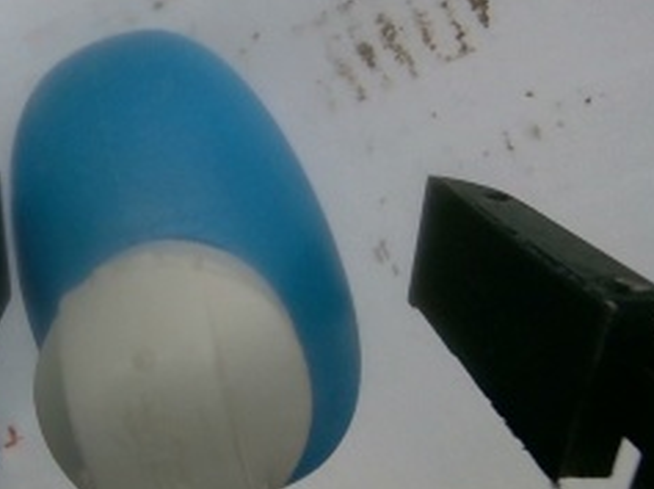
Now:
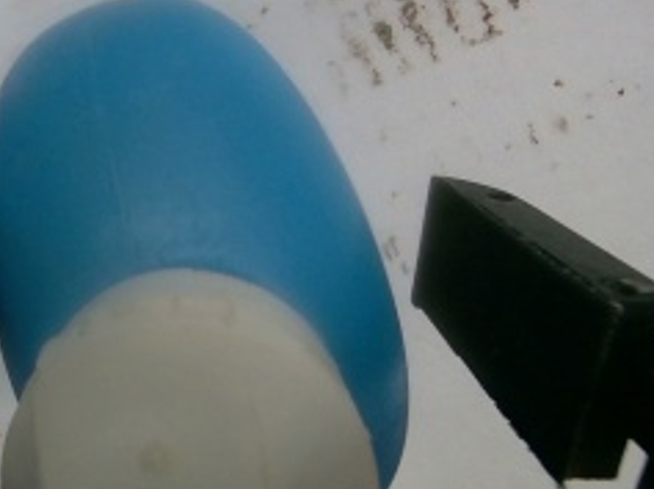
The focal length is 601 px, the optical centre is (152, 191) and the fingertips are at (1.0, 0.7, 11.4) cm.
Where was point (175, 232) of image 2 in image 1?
[162, 213]
